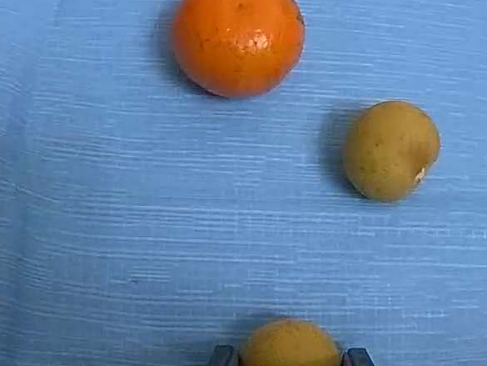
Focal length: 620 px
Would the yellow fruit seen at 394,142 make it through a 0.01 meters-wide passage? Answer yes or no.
No
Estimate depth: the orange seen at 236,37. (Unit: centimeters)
Around 16.6 centimeters
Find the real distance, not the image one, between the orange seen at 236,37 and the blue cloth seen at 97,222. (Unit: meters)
Around 0.065 meters
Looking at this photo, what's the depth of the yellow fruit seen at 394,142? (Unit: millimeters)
Around 171 millimeters
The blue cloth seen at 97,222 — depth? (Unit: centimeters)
Around 17.1 centimeters
